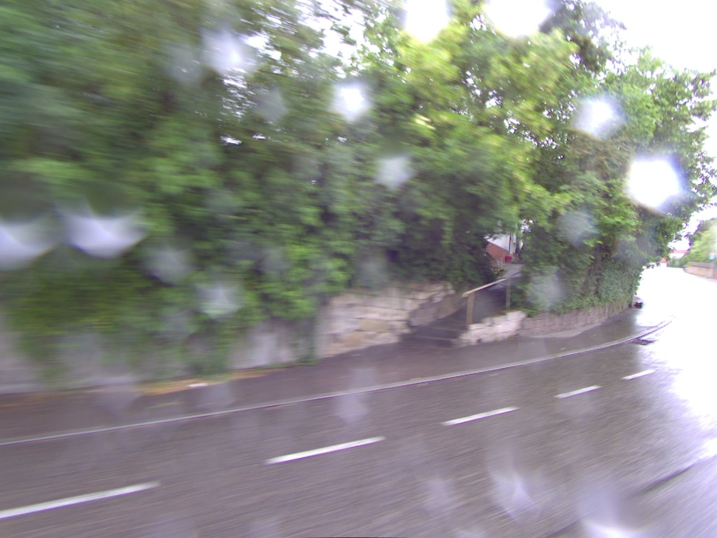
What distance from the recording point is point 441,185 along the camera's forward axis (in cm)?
812

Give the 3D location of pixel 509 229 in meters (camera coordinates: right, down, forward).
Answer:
(2.80, -0.70, 8.18)

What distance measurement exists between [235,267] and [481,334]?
5971 millimetres

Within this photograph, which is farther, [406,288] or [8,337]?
[406,288]

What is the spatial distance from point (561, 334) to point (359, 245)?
245 inches

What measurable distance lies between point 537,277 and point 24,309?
1020 cm

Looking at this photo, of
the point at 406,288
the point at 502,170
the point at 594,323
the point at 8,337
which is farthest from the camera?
the point at 594,323

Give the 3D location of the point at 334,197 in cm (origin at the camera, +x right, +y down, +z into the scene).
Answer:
(-38, -105, 683)

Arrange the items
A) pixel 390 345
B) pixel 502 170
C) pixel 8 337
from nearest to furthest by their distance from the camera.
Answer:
pixel 8 337, pixel 502 170, pixel 390 345

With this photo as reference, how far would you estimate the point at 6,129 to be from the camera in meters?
4.59

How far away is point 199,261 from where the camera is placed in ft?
21.3

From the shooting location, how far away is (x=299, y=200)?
6.76 metres

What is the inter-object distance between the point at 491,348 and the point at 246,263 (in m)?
5.00

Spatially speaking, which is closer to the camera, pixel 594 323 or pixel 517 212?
pixel 517 212

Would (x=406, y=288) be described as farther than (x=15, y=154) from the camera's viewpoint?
Yes

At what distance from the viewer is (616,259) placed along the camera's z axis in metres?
15.3

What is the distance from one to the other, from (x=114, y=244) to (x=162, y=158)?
5.60 ft

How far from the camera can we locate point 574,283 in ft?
41.0

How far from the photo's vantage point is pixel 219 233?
6.01 metres

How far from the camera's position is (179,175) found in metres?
5.18

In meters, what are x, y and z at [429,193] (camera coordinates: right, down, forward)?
(1.28, -1.32, 8.00)

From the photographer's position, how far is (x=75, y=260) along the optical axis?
5.44 metres

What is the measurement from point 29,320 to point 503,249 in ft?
82.4
